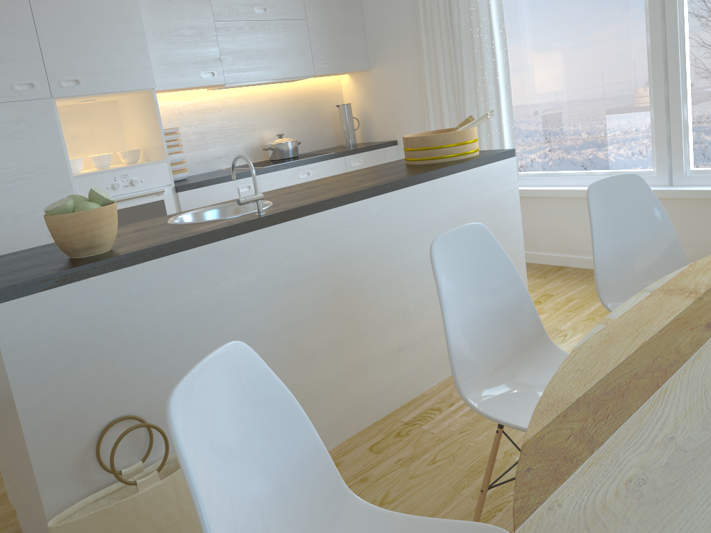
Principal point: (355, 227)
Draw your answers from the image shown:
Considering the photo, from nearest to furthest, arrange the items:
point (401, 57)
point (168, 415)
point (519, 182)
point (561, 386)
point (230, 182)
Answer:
point (168, 415) < point (561, 386) < point (230, 182) < point (519, 182) < point (401, 57)

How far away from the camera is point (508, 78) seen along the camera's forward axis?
418 cm

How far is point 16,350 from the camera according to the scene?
63.5 inches

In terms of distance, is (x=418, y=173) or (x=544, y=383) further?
(x=418, y=173)

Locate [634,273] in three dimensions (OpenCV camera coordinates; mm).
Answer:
(989, 163, 2181)

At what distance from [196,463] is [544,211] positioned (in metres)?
3.70

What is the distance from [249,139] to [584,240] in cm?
259

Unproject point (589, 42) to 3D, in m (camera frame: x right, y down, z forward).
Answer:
(1.46, -1.15, 3.83)

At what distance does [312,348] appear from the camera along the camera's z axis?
7.48ft

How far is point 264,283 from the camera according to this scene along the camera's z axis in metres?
2.13

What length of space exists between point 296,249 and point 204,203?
6.24 ft

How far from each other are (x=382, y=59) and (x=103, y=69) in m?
2.29

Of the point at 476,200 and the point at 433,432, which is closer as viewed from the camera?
the point at 433,432

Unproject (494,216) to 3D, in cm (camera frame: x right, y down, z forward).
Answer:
(68, -6, 301)

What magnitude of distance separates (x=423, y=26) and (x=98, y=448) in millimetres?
3723

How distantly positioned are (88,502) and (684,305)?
1.65 meters

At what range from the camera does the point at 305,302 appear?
2.25 m

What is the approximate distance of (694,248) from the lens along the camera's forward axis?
357 centimetres

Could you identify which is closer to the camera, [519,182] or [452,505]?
[452,505]

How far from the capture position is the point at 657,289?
1521mm

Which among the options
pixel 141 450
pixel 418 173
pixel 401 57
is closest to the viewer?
pixel 141 450

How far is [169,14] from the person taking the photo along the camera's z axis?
3936mm

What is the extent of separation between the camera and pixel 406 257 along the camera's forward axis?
8.54ft
